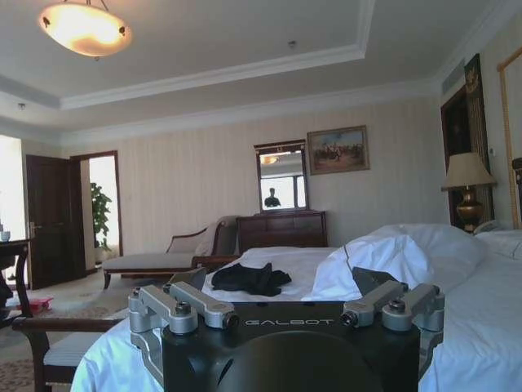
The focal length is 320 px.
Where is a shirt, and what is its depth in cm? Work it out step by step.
Pixel: (250, 278)
Edges: (211, 279), (291, 279)
Span in the image = 291 - 211 = 80 px
True span ~ 34.9 cm
Depth = focal length * true span / span in the image = 320 * 34.9 / 80 = 139.6 cm
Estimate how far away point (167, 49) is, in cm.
316.2
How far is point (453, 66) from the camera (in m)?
3.541
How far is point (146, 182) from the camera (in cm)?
502.9
